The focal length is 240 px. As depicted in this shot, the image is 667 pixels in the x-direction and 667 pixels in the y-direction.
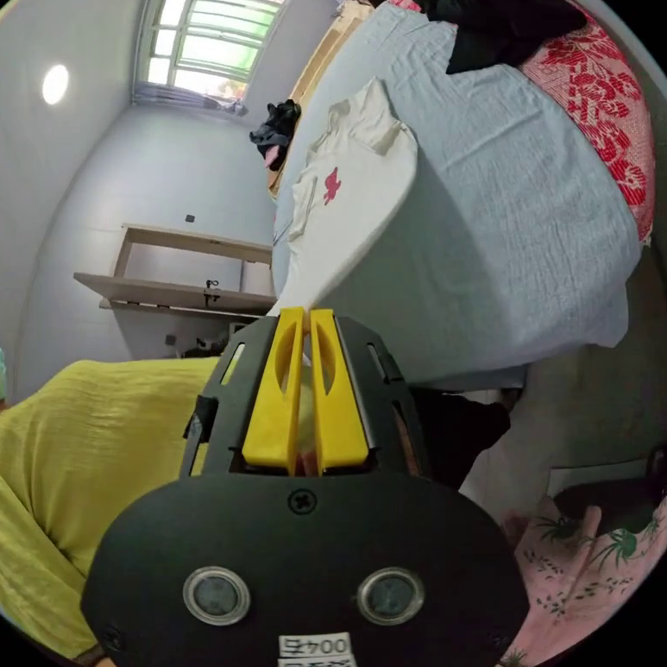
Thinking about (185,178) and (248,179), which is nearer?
(185,178)

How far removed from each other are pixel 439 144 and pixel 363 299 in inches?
15.21

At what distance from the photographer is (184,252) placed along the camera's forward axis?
3.200m

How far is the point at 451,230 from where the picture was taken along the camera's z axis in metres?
0.374

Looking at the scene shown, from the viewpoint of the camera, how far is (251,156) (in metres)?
3.482

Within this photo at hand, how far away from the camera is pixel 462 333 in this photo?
362mm

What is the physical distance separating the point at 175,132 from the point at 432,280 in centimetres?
515.5

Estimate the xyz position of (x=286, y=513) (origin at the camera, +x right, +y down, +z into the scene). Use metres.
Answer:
(-0.009, 0.041, 0.045)

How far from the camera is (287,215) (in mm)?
1099

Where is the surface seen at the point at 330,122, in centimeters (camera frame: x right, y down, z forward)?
(0.8, -83.2, 73.6)

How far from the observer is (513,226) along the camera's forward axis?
28.0cm

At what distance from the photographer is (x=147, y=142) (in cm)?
252.1

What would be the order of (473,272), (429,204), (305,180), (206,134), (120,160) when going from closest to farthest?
1. (473,272)
2. (429,204)
3. (305,180)
4. (120,160)
5. (206,134)

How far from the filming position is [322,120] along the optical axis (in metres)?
0.855

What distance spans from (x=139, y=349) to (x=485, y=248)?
3398 mm

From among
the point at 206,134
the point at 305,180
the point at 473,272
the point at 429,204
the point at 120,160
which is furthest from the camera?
the point at 206,134

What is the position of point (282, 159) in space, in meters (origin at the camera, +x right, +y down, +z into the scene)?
(-0.581, -2.128, 2.443)

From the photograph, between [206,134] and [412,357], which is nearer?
[412,357]

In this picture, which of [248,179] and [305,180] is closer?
[305,180]

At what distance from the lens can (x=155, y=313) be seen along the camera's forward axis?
2548 millimetres

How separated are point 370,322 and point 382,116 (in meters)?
0.574

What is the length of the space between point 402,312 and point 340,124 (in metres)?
0.771

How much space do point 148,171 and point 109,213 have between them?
97.1 centimetres
